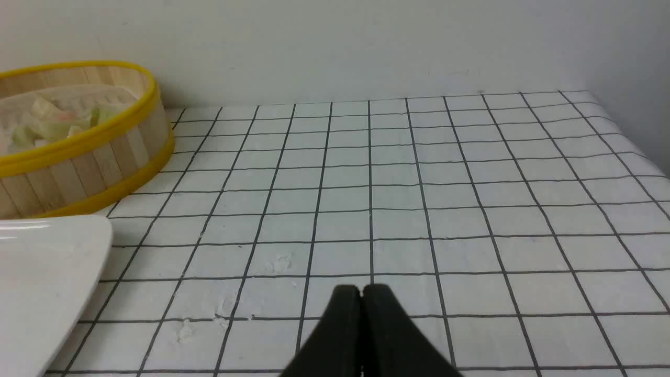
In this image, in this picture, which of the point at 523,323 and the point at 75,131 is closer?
the point at 523,323

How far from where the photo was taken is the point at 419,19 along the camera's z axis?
21.31 inches

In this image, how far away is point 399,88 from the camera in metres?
0.593

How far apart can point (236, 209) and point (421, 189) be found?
0.550ft

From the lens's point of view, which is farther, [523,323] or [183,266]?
[183,266]

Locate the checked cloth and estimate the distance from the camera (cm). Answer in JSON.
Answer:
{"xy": [419, 183], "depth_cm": 43.9}

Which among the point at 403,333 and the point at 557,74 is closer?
the point at 403,333

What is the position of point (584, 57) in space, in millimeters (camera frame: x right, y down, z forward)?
(282, -164, 563)

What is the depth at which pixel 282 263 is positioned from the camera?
362mm

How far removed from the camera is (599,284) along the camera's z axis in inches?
12.63

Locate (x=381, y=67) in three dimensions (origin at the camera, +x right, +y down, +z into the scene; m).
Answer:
(0.045, -0.158, 0.577)

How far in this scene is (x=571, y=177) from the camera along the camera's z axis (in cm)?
43.0

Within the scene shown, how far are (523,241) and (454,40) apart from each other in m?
0.289

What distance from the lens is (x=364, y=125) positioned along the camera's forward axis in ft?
1.790

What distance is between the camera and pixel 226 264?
0.365 meters

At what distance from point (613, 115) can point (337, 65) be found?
355 millimetres

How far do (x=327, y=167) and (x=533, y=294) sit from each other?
0.231 m

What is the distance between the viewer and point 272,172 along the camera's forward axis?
47.4cm
